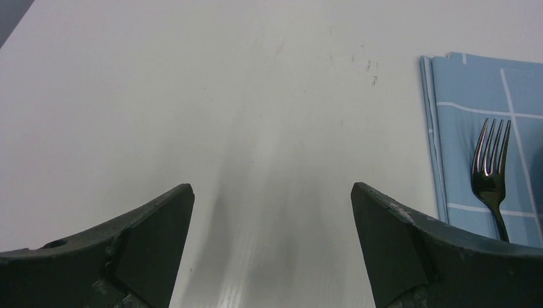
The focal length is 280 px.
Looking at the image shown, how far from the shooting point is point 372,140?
0.215 m

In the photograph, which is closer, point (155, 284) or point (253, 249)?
point (155, 284)

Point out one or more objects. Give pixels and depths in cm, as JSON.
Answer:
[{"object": "fork", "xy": [490, 176], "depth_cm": 19.9}]

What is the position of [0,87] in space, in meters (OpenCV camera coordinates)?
(-0.234, -0.057, 0.233)

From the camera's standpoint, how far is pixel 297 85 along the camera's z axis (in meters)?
0.235

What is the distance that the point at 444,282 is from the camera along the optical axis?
2.69 inches

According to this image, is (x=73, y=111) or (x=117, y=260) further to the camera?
(x=73, y=111)

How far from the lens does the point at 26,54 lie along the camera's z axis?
0.247 m

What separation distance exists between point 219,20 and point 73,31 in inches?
5.40

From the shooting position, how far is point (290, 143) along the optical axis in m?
0.214

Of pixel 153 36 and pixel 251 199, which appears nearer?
pixel 251 199

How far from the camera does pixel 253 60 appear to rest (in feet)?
0.800

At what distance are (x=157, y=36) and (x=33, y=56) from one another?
0.110 metres

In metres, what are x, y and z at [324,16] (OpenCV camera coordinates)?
(0.047, -0.133, 0.264)

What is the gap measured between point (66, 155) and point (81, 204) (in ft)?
0.142

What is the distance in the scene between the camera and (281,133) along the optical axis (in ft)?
0.713

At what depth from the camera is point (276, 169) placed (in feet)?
0.676

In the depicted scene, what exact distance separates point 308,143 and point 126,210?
0.141m
